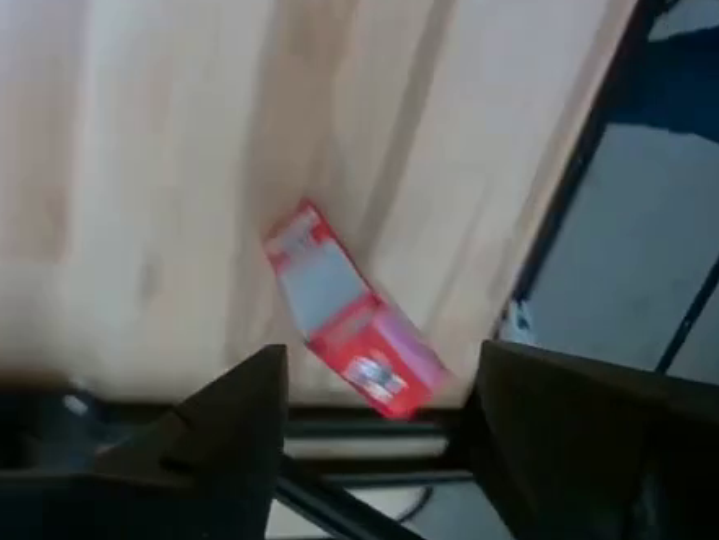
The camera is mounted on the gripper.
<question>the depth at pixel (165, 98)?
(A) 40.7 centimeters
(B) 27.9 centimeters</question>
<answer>(B)</answer>
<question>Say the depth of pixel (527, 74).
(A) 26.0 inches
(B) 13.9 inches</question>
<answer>(B)</answer>
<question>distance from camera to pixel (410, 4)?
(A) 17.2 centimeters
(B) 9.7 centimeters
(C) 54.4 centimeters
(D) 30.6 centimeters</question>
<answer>(D)</answer>
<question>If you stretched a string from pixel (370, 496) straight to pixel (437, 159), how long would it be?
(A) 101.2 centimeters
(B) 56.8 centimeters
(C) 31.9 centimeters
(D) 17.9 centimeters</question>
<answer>(C)</answer>
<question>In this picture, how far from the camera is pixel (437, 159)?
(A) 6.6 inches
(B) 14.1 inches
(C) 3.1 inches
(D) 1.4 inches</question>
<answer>(B)</answer>
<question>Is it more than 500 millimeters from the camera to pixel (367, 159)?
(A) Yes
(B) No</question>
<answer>(B)</answer>
